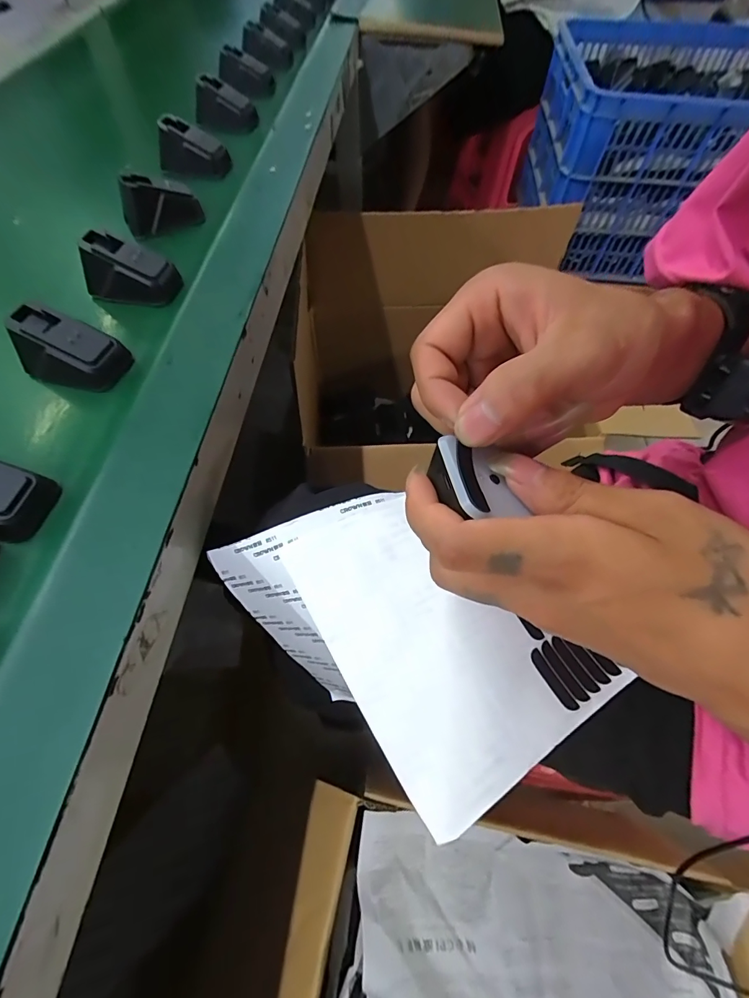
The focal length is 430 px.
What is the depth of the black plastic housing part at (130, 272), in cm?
35.1
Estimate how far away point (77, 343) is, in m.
0.284
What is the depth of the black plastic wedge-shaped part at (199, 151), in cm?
46.3
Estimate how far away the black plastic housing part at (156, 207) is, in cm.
40.7
